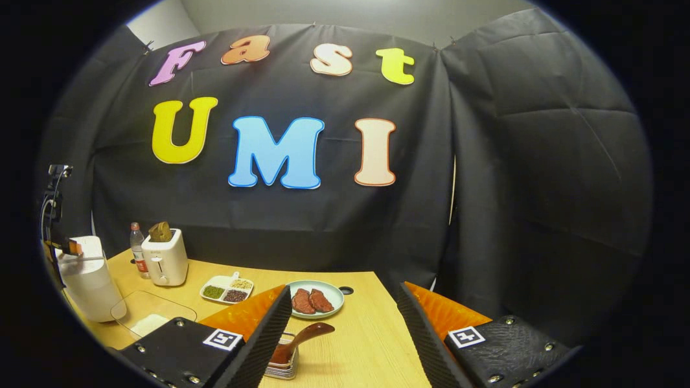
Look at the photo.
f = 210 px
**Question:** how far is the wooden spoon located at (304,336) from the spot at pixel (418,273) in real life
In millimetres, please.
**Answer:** 720 millimetres.

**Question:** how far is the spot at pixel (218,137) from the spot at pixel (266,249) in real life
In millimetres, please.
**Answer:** 531 millimetres.

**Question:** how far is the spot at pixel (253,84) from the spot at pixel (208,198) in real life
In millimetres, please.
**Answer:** 560 millimetres.

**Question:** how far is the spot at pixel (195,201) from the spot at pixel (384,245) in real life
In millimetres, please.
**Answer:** 790 millimetres.

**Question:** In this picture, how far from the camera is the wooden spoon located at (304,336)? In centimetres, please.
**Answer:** 23.1 centimetres.

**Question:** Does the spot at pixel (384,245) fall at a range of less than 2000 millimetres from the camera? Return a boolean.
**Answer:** True

